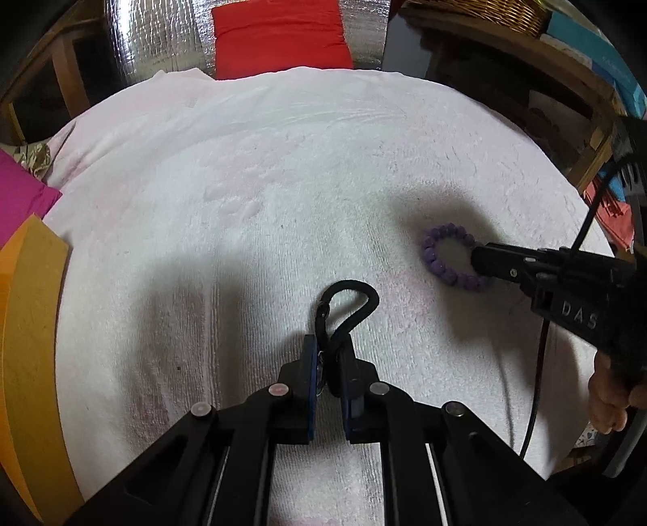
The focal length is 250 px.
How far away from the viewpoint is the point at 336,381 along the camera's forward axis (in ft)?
0.369

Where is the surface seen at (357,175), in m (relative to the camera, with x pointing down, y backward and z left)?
(-0.086, -0.195, -0.029)

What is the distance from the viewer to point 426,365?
0.399ft

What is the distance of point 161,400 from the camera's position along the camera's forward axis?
0.108 meters

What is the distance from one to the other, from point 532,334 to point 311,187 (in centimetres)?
20.4

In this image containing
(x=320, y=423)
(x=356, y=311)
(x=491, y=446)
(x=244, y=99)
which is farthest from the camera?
(x=244, y=99)

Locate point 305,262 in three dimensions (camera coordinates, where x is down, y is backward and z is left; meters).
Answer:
(-0.009, -0.153, 0.011)

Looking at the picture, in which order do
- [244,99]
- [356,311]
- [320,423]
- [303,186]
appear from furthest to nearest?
[244,99] > [303,186] > [356,311] > [320,423]

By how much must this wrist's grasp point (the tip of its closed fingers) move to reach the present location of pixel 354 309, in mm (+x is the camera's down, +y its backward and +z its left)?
(-17, -8, -18)

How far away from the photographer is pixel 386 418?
65 mm

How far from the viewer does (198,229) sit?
169mm

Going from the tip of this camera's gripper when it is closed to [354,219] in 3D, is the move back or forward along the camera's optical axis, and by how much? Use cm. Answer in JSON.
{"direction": "forward", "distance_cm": 4.0}

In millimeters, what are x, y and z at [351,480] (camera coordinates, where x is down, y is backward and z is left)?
(100, -92, -14)

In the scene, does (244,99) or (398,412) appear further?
(244,99)

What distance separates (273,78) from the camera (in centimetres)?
37.7

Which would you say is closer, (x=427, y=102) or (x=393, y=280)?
(x=393, y=280)

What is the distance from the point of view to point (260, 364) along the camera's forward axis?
0.122 m

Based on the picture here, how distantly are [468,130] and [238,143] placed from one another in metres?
0.332

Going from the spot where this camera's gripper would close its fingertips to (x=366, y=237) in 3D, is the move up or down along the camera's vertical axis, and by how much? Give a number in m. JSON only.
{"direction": "up", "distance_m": 0.062}

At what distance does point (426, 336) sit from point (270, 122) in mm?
273

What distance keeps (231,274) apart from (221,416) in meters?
0.097

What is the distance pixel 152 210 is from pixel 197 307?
4.74 inches

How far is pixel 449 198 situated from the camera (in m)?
0.189

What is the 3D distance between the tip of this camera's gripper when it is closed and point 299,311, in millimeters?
22

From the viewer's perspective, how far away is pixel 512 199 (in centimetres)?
20.6

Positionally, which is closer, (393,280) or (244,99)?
(393,280)

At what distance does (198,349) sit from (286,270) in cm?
7.1
